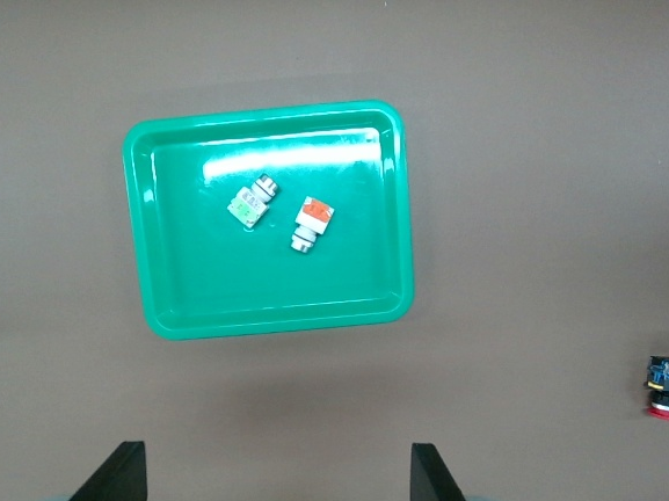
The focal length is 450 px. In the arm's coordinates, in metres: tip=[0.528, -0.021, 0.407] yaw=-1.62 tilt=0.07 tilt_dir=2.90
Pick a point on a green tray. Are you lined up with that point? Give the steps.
Green tray: pixel (218, 277)
Where the gripper would land: (305, 282)
Offset right in the picture: about -0.110 m
Offset up in the picture: about 0.008 m
Picture right, in the arm's axes = (cos(yaw), sin(yaw)) = (cos(-1.62), sin(-1.62)) = (-0.049, -0.999)
Picture up, in the arm's axes = (-sin(yaw), cos(yaw)) = (0.999, -0.049)
Move = offset right * picture right + offset up * picture up = -0.110 * (-0.049, -0.999) + 0.008 * (0.999, -0.049) = (0.013, 0.109) m
Goal = tip + move = (0.528, -0.021) + (0.013, 0.109) = (0.541, 0.088) m
Distance to move = sqrt(0.013^2 + 0.109^2) = 0.110 m
Lined up (within 0.02 m)? 0.110 >= 0.02, so no
